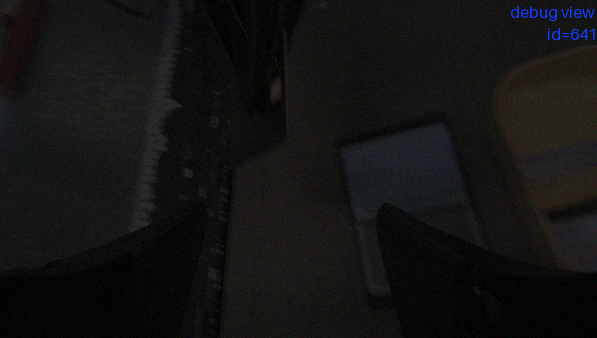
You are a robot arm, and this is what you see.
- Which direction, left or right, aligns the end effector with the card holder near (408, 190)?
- right
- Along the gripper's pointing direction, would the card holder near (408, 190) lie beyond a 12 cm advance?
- no
